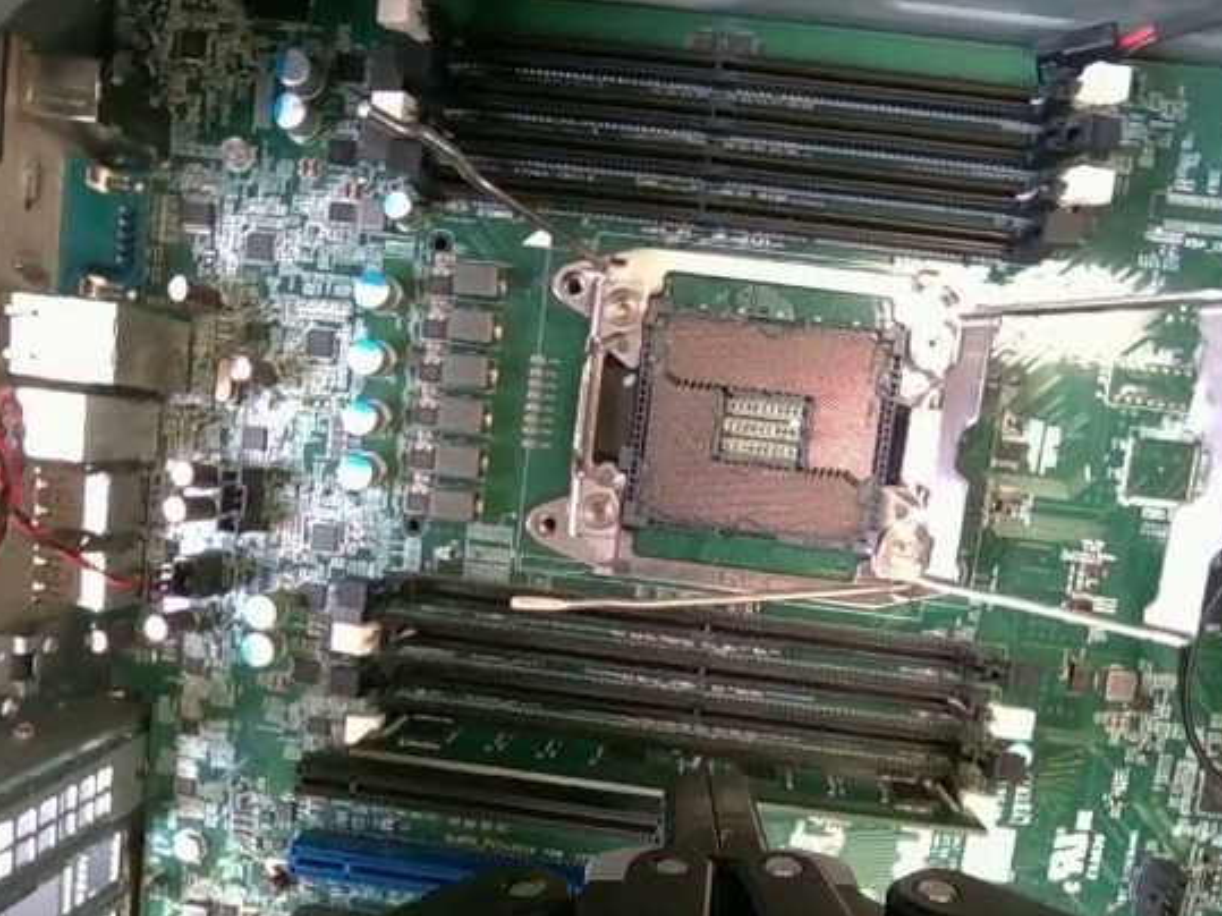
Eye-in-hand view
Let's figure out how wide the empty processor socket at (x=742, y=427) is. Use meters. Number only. 0.065
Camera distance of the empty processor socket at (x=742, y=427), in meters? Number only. 0.207
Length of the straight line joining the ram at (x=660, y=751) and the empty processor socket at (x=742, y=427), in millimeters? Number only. 79
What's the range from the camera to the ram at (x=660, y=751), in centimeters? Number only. 21.2
